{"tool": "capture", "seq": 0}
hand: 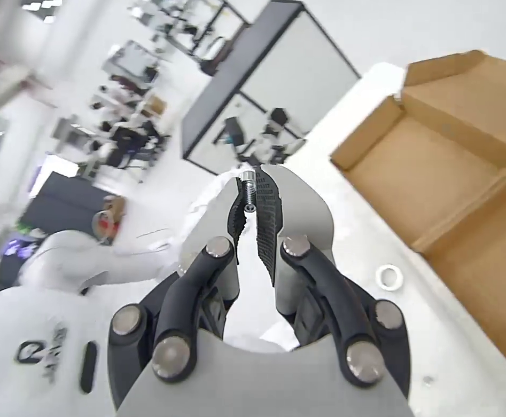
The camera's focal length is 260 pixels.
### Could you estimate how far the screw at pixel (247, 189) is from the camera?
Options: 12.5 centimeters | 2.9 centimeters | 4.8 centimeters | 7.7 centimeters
12.5 centimeters

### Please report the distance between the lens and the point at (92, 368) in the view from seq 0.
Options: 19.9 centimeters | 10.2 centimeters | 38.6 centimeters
38.6 centimeters

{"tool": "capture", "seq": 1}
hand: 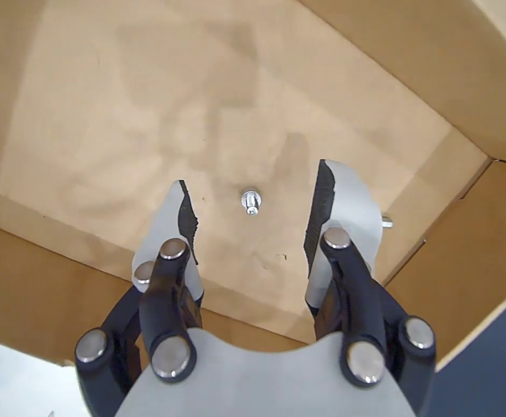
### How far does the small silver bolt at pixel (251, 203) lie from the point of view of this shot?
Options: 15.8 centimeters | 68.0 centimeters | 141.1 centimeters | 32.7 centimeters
15.8 centimeters

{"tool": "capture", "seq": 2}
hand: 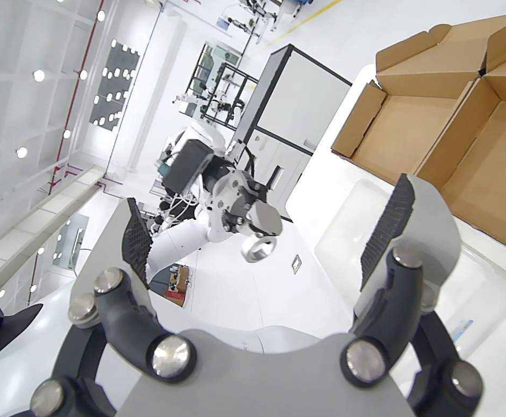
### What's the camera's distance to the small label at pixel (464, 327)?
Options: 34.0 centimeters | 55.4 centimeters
34.0 centimeters

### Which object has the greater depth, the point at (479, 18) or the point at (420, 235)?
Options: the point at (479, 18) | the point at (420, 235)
the point at (479, 18)

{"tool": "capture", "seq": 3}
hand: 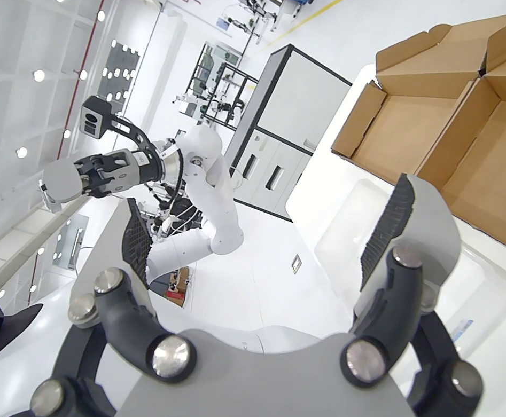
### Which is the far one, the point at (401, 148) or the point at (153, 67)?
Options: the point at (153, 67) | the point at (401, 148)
the point at (153, 67)

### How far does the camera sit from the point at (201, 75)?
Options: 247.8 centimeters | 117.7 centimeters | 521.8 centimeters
521.8 centimeters

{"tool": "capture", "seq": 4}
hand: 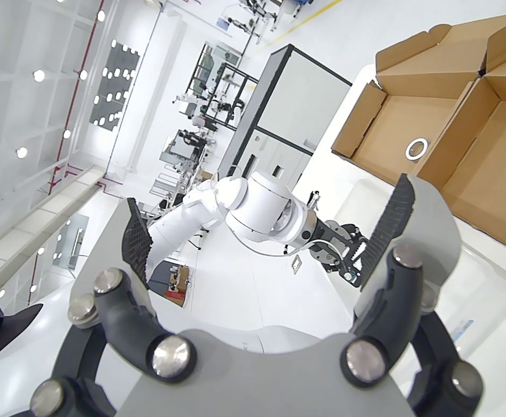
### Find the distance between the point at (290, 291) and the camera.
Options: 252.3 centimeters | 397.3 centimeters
252.3 centimeters

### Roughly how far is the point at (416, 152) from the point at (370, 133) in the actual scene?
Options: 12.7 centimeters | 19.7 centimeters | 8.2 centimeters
19.7 centimeters

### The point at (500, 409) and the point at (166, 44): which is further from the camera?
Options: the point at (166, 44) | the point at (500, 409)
the point at (166, 44)

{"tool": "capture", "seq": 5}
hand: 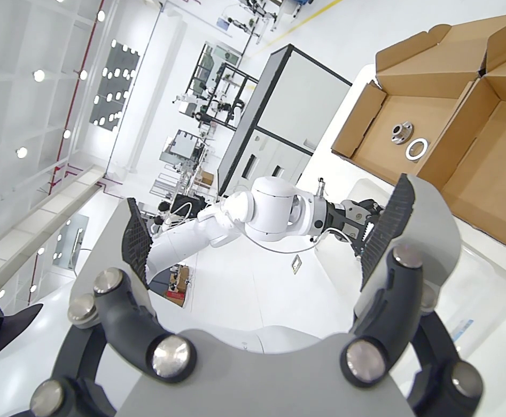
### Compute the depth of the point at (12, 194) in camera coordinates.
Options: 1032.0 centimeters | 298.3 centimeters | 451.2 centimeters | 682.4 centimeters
451.2 centimeters

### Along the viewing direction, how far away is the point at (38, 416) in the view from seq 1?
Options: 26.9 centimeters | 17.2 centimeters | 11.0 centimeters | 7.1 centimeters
26.9 centimeters

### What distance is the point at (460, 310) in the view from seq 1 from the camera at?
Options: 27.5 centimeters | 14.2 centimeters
14.2 centimeters

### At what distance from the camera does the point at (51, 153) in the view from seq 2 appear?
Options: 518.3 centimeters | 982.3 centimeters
518.3 centimeters

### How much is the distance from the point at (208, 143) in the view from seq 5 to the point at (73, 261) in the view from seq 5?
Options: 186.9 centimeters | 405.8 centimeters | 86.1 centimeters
405.8 centimeters

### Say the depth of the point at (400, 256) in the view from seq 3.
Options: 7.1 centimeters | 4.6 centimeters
7.1 centimeters

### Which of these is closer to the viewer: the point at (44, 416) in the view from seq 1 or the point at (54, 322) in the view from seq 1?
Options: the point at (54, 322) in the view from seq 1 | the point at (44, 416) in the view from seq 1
the point at (54, 322) in the view from seq 1

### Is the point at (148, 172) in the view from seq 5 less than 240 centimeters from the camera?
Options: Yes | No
No

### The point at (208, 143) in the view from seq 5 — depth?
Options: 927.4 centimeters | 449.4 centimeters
449.4 centimeters

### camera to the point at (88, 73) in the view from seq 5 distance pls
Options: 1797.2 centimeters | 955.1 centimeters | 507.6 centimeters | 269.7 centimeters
507.6 centimeters

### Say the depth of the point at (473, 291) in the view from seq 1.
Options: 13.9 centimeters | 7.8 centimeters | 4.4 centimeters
13.9 centimeters

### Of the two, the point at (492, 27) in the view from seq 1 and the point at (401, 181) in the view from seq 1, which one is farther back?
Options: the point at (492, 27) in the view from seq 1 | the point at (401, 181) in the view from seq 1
the point at (401, 181) in the view from seq 1

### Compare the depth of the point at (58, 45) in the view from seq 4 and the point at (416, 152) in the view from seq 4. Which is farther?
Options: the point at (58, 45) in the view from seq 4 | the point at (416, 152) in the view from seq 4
the point at (58, 45) in the view from seq 4

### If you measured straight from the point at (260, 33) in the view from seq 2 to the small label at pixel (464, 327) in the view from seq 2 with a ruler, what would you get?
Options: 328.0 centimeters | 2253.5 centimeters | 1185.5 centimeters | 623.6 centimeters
623.6 centimeters

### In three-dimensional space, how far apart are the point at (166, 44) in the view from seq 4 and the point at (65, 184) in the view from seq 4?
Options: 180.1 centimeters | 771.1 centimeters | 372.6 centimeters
372.6 centimeters

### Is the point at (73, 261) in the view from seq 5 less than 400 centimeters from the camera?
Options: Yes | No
No

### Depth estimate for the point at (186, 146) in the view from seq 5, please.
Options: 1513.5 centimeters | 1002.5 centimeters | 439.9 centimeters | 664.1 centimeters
439.9 centimeters

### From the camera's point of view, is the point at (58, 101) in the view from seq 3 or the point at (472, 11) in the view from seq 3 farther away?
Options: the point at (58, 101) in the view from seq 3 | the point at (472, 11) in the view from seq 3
the point at (58, 101) in the view from seq 3

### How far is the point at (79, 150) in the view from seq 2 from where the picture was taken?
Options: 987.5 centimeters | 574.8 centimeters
574.8 centimeters

